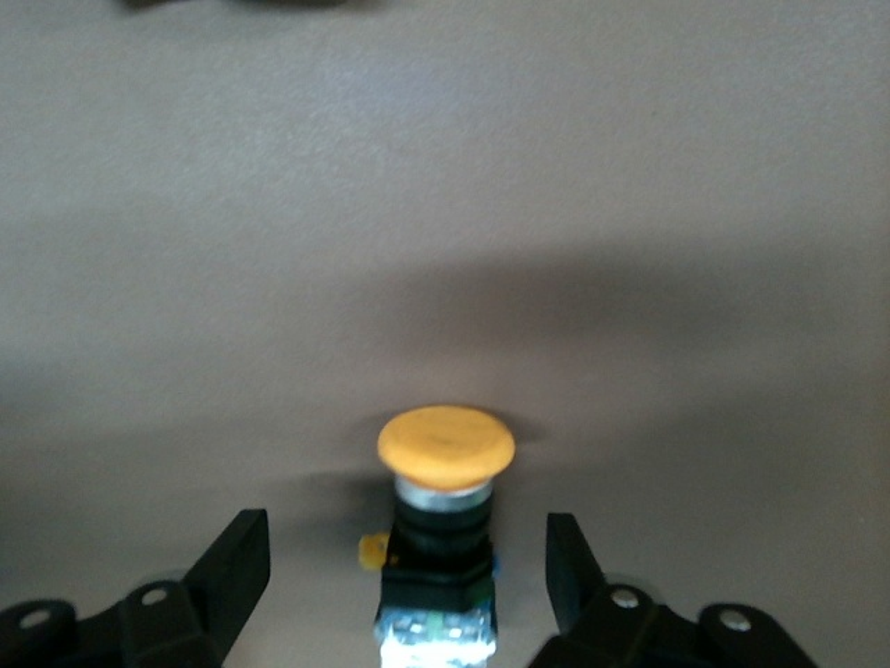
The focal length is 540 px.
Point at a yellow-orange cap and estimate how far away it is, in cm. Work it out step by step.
Pixel: (445, 448)
Opposite edges: (377, 448), (515, 448)
Size in the image = 515 - 377 = 138 px
Actual size ~ 3.8 cm
Depth = focal length * actual size / size in the image = 540 * 3.8 / 138 = 14.9 cm
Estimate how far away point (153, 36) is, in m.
0.151
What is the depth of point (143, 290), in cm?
16.8
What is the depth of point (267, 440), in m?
0.177
